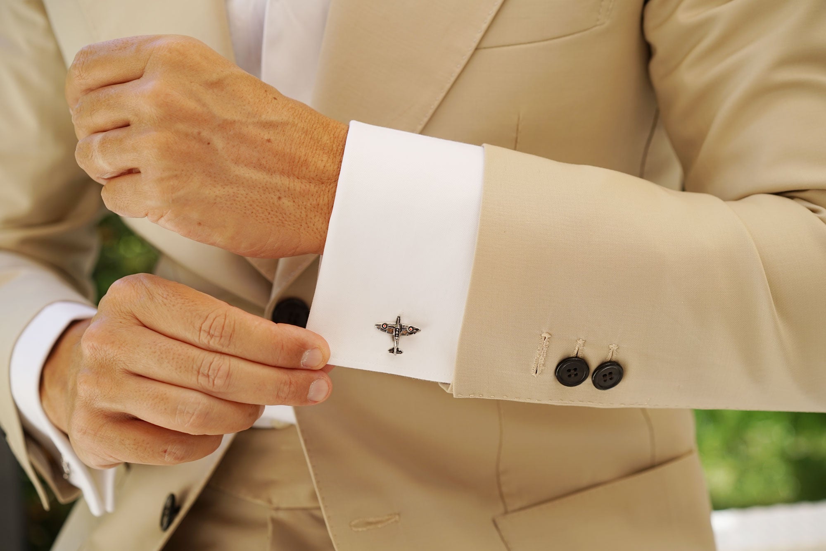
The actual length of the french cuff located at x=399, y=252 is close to 3.9 in.
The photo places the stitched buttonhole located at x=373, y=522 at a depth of 14.6 in.
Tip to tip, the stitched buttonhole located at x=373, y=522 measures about 1.1 in.
